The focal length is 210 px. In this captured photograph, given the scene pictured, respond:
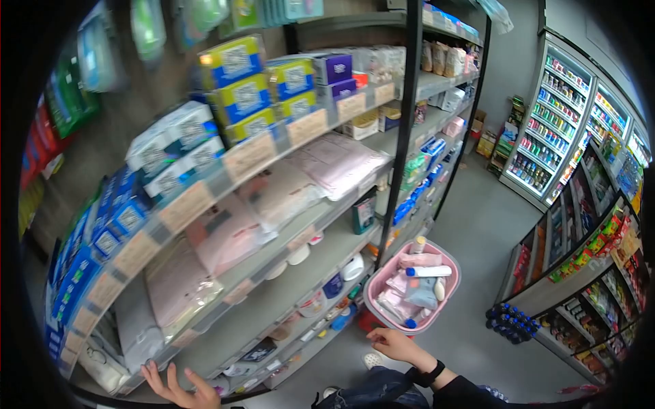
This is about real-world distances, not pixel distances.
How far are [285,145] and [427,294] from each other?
0.77 meters

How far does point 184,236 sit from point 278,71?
326 millimetres

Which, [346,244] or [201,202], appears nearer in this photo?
[201,202]

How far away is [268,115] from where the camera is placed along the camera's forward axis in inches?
7.49

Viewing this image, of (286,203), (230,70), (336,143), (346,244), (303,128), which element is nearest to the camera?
(230,70)

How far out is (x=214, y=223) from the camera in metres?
0.31

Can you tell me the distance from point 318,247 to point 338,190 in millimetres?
249

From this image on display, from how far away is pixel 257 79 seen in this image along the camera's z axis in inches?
6.22

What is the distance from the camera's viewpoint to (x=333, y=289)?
709mm

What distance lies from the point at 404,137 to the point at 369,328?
3.928 feet

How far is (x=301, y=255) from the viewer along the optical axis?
56.7cm

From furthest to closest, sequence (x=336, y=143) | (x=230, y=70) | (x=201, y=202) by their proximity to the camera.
(x=336, y=143)
(x=201, y=202)
(x=230, y=70)

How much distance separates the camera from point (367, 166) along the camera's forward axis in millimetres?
416

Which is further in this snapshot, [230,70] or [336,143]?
[336,143]

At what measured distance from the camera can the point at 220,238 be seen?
29.6 cm

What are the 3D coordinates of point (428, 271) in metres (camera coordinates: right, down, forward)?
(0.368, 0.237, 0.787)

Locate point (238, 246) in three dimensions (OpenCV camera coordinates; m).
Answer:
(-0.159, 0.050, 0.301)

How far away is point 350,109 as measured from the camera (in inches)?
10.26

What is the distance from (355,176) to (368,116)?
0.673 ft

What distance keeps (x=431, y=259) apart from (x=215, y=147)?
90.4cm

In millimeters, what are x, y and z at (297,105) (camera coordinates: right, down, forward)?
(-47, -121, 208)

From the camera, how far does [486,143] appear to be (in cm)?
230.6
